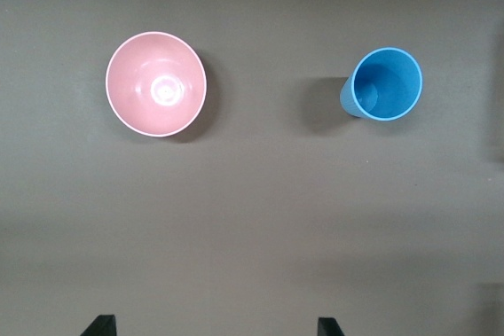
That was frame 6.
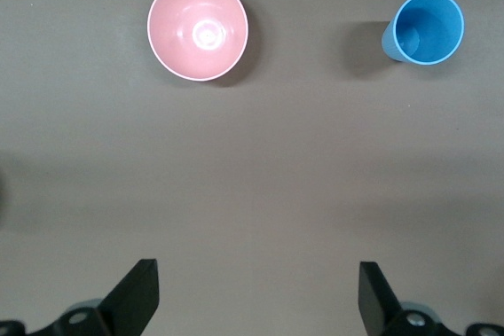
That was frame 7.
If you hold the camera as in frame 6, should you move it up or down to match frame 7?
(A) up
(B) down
B
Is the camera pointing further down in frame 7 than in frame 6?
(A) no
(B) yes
B
